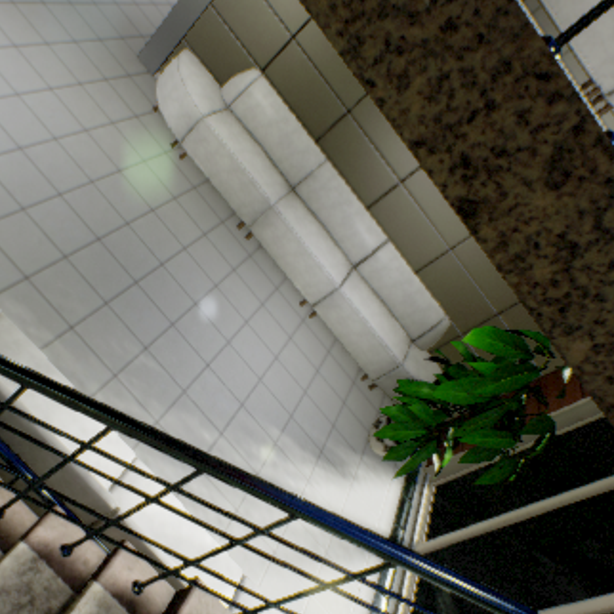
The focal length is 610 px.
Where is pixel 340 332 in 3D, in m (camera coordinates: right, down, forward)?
(0.37, 0.35, 7.54)

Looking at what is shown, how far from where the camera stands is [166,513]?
11.6ft

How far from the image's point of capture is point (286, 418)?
6.14 m

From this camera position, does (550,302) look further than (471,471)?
No

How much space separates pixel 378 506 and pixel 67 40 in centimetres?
609

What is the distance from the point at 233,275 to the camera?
6.84 m

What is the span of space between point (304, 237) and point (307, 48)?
2.06m

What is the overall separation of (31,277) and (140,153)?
2576 mm

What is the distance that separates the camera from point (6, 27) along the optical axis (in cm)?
614

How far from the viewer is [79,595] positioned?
2099mm

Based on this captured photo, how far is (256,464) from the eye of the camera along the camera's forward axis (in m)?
5.40

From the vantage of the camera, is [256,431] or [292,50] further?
[292,50]

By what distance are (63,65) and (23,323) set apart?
347 centimetres

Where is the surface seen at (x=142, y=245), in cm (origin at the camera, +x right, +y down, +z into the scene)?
(-161, -57, 589)

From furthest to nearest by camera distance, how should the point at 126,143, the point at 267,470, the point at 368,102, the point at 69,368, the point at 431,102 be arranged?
the point at 368,102, the point at 126,143, the point at 267,470, the point at 69,368, the point at 431,102

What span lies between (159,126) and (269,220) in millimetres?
1714

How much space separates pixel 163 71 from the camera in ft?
25.8

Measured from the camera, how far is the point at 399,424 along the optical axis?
618 cm

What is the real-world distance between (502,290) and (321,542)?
3.90 metres

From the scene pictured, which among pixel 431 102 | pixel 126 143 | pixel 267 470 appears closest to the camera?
pixel 431 102

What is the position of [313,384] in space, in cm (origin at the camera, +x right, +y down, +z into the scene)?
(5, 90, 688)

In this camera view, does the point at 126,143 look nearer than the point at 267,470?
No

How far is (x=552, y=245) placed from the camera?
140cm
